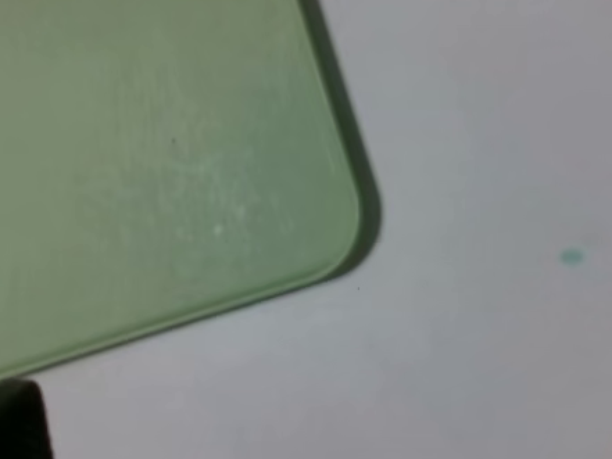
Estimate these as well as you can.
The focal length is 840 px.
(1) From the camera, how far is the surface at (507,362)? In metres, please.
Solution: Somewhere near 0.376 m.
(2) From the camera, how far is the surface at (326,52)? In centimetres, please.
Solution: It's about 40.0 cm away.
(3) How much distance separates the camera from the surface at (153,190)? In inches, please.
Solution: That's 16.9 in.
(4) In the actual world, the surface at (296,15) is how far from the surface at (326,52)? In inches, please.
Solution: Straight line: 0.9 in.
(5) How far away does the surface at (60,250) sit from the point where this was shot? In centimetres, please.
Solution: About 44.6 cm.
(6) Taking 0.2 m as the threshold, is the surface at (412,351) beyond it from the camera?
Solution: Yes
